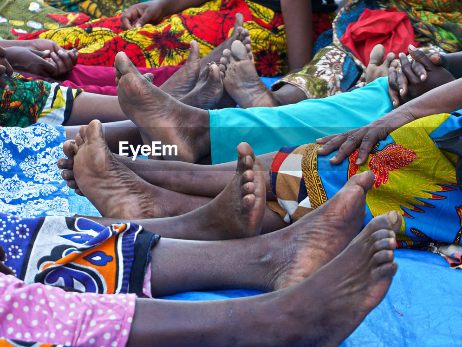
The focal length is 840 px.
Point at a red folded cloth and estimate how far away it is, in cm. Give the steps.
Pixel: (379, 33)
Edges: (340, 39), (412, 27)
Size in the image = sqrt((412 - 340)**2 + (39 - 27)**2) = 73 px
Physical size ~ 20.8 cm
Depth = focal length * physical size / size in the image = 840 * 20.8 / 73 = 239.3 cm
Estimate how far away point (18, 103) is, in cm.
209.3
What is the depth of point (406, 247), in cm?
162.7
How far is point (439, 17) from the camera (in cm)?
236.0
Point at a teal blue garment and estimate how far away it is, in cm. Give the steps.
Pixel: (294, 122)
Edges: (211, 139), (389, 100)
Size in the image = sqrt((389 - 211)**2 + (139 - 100)**2) = 182 px
Physical size ~ 39.8 cm
Depth = focal length * physical size / size in the image = 840 * 39.8 / 182 = 183.7 cm
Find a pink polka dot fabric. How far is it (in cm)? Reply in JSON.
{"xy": [29, 306], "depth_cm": 120.7}
